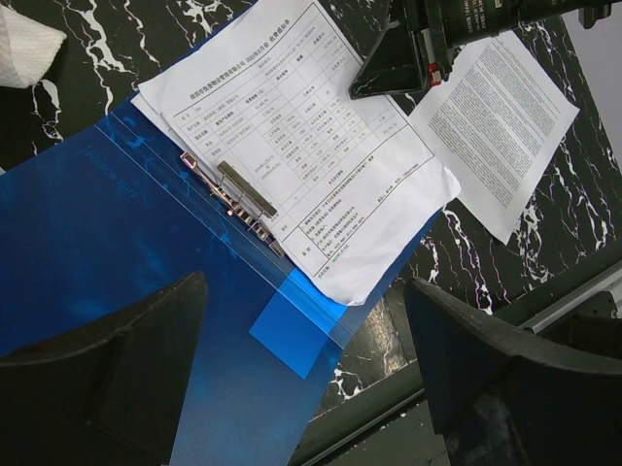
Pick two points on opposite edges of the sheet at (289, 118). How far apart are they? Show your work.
Physical size ≈ 29.9 cm
Endpoints: (217, 35), (402, 247)
Size in the image = √((402 - 217)² + (247 - 35)²) = 281 px
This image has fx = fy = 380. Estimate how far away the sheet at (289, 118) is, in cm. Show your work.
Depth = focal length × physical size / size in the image = 380 × 29.9 / 281 = 40.4 cm
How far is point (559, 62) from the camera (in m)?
0.606
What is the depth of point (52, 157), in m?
0.312
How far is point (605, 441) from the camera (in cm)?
5.5
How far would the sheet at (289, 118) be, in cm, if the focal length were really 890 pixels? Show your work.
Depth = focal length × physical size / size in the image = 890 × 29.9 / 281 = 94.7 cm
